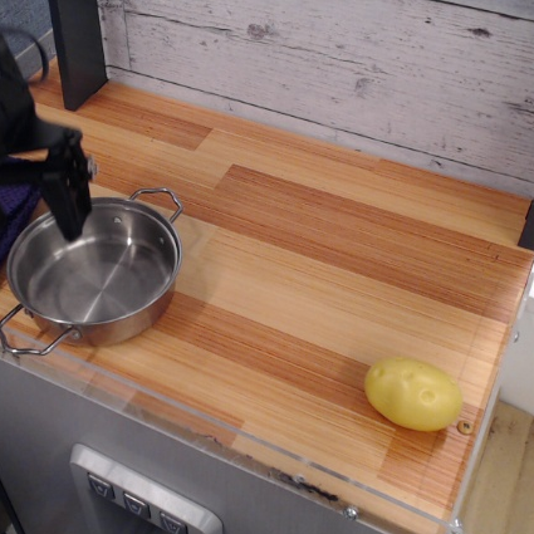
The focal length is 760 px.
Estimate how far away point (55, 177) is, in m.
0.39
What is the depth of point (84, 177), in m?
0.40
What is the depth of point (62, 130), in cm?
38.9
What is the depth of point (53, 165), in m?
0.39
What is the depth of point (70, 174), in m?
0.40
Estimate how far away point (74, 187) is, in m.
0.40
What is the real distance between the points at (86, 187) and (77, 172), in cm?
2.8
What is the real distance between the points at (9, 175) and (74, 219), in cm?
4.1
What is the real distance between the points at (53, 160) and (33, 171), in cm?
1.6
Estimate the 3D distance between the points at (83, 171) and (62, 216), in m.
0.03
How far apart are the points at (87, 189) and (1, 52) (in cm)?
8.6
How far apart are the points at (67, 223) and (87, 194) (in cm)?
2.3
